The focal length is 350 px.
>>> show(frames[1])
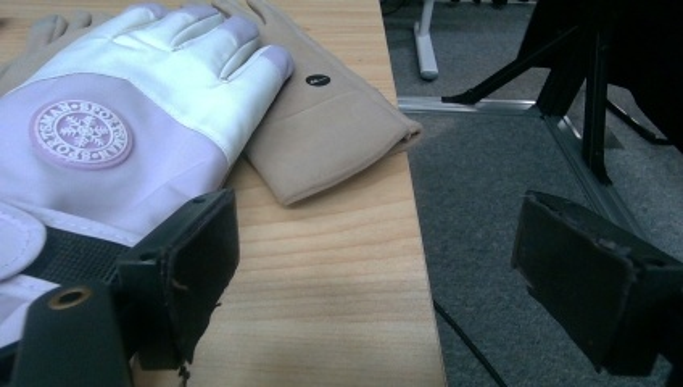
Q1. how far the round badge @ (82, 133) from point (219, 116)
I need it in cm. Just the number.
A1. 4.9

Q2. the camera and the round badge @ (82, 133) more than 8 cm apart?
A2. yep

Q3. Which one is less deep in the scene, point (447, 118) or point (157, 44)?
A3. point (157, 44)

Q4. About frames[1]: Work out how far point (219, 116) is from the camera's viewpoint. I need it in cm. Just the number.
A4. 14.9

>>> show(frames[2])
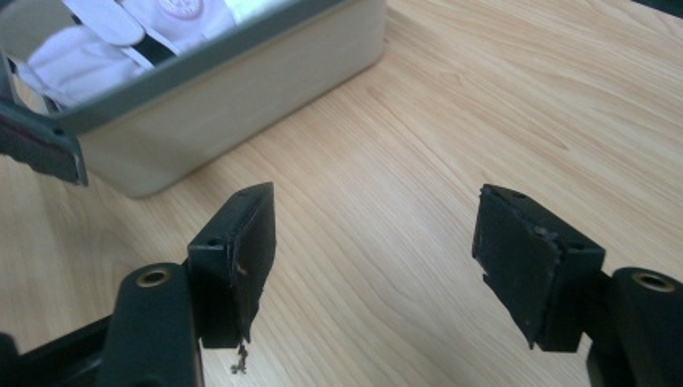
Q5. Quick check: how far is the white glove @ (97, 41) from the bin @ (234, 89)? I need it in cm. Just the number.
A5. 9.9

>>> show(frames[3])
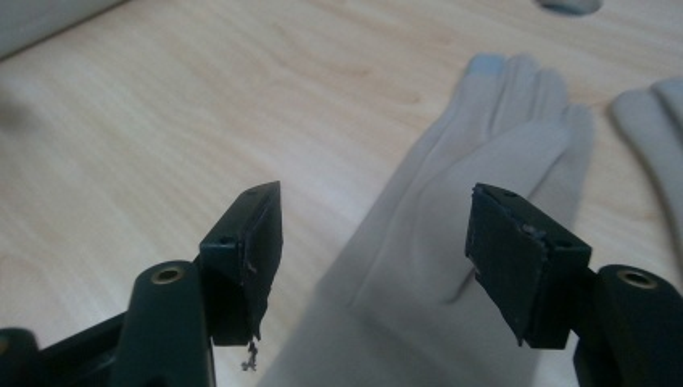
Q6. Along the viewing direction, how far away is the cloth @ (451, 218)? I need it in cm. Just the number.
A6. 17.2

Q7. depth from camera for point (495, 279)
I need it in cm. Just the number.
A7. 8.5

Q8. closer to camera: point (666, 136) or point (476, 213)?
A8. point (476, 213)

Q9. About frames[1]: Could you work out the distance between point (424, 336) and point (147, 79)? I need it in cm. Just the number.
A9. 15.3

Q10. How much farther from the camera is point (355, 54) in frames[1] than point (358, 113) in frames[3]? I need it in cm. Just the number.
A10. 4.0

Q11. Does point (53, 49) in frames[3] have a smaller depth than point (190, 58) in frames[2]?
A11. nope

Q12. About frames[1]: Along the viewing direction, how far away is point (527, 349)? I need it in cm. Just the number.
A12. 68.4

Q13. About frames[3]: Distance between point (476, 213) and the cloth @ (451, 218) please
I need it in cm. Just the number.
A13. 7.9

